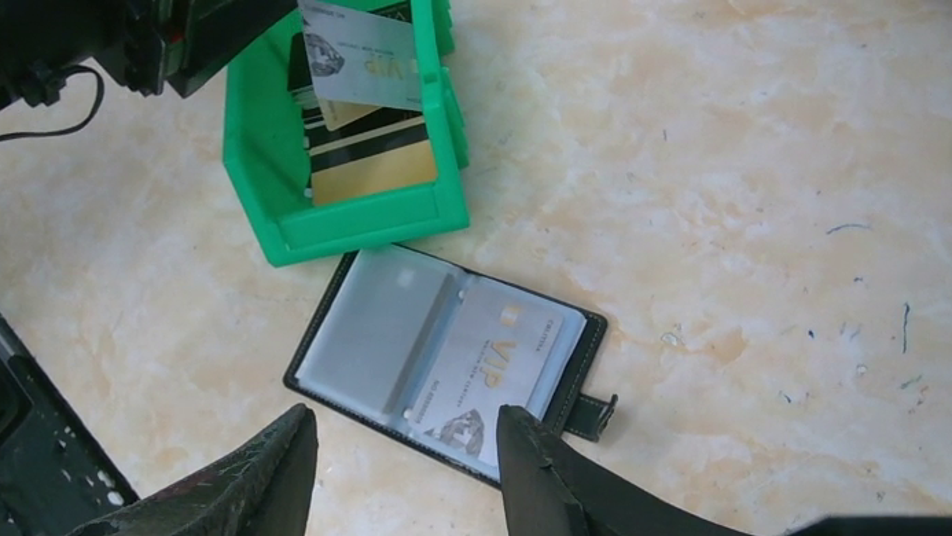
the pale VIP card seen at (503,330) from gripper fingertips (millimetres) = 173
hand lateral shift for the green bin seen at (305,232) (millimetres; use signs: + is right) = -63
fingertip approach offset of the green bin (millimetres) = 179
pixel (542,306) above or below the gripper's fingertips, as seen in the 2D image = above
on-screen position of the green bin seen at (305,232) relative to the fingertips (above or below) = above
